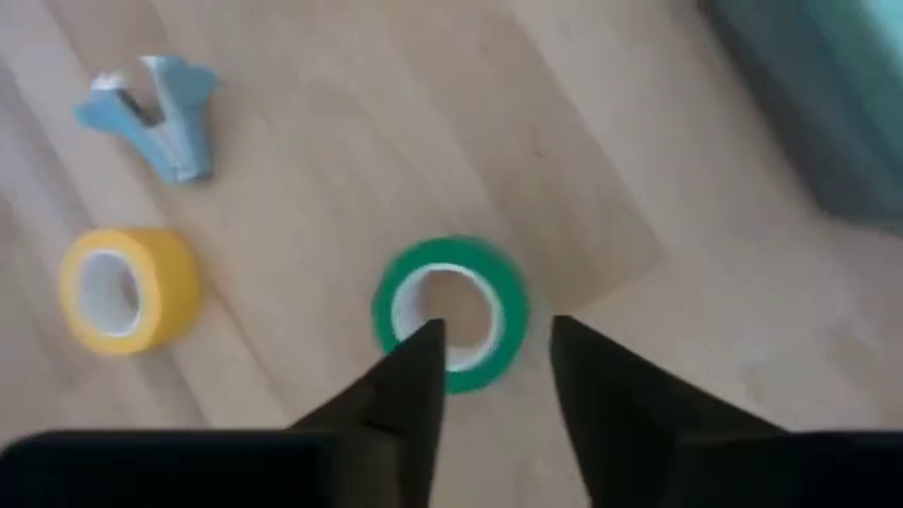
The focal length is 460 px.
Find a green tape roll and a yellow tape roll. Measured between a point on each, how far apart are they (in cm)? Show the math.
Green tape roll: at (462, 254), depth ~ 17.6 cm
Yellow tape roll: at (102, 281), depth ~ 23.2 cm
Offset across the image ~ 18.5 cm
Depth offset = 23.2 - 17.6 = 5.6 cm
Total distance = sqrt(offset across the image**2 + depth offset**2) = sqrt(18.5**2 + 5.6**2) = 19.3 cm
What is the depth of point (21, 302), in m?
0.263
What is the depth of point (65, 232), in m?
0.251
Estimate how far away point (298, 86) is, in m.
0.210
